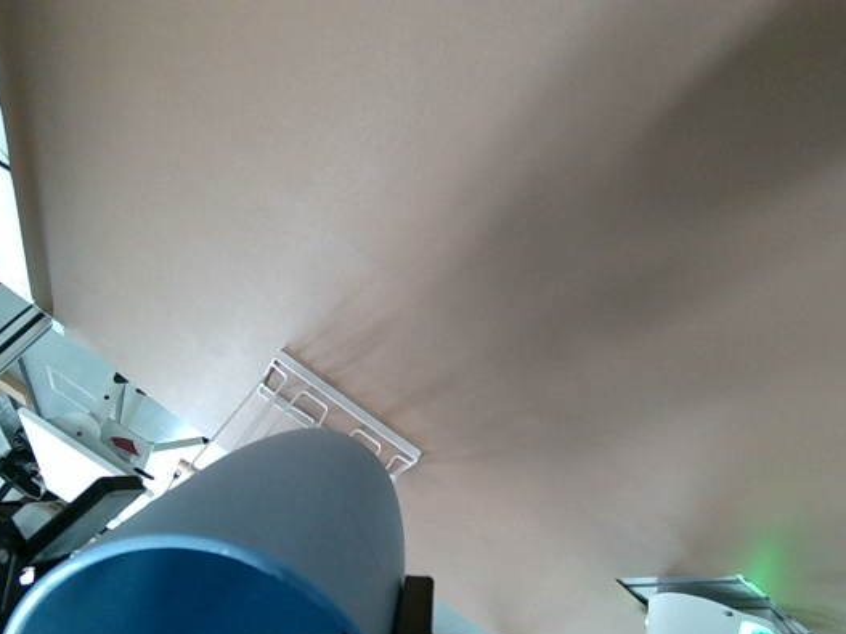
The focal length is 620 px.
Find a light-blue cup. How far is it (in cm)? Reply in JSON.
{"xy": [270, 557], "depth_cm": 10.9}
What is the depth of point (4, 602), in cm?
28.5
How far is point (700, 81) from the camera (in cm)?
32.2
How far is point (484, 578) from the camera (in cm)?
107.2
